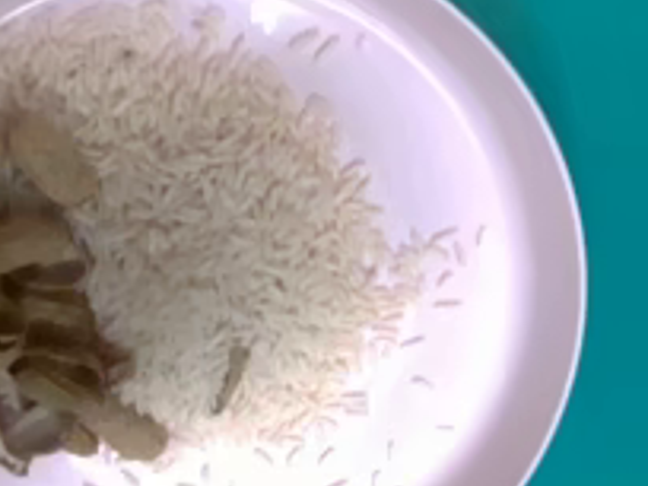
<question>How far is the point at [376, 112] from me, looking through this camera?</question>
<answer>0.240 m, roughly.</answer>
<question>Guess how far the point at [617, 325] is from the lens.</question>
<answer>Looks like 0.273 m.</answer>
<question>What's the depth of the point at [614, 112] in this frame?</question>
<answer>I'd estimate 0.255 m.</answer>
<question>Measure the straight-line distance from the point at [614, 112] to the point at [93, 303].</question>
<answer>Close to 0.132 m.</answer>
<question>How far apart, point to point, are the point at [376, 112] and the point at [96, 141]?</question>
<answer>My estimate is 0.064 m.</answer>
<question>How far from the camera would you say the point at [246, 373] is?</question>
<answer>Around 0.247 m.</answer>
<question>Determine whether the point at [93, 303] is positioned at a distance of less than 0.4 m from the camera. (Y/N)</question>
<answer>Y</answer>
